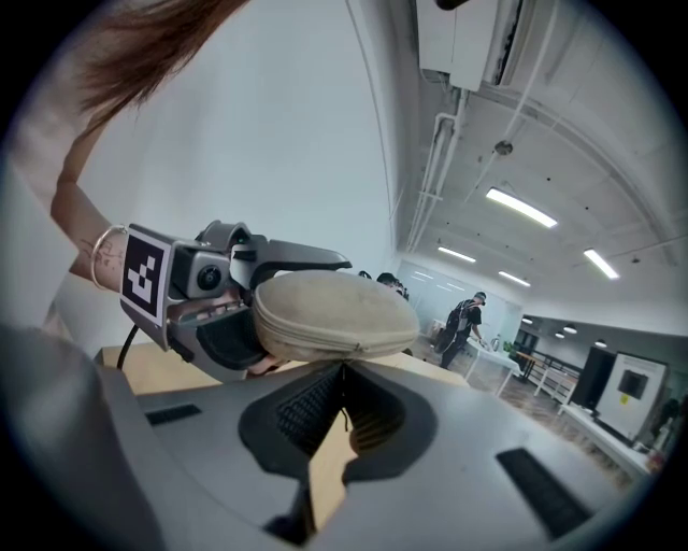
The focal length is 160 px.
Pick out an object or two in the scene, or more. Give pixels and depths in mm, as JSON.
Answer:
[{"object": "case", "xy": [332, 312], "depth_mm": 99}]

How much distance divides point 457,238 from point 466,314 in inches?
128.86

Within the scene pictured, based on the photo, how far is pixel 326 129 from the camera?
0.547 m

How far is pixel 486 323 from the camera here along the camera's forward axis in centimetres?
408.0

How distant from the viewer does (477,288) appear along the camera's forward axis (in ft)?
13.904

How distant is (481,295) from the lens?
2.237m

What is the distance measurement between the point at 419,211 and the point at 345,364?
3408 millimetres

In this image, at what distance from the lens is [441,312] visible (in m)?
4.598

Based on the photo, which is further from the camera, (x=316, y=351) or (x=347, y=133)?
(x=347, y=133)

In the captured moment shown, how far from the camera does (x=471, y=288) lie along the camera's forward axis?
4.317 meters

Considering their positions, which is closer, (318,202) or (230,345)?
(230,345)

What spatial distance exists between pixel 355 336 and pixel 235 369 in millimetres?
81

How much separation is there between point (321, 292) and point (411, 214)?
4309mm

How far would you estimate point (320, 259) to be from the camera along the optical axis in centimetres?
14.0

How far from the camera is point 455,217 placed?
3.749 metres

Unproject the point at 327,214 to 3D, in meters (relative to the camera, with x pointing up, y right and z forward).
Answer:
(0.347, -0.096, 0.847)

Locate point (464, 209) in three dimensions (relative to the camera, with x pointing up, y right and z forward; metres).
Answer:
(1.664, 2.883, 3.216)

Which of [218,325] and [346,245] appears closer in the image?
[218,325]
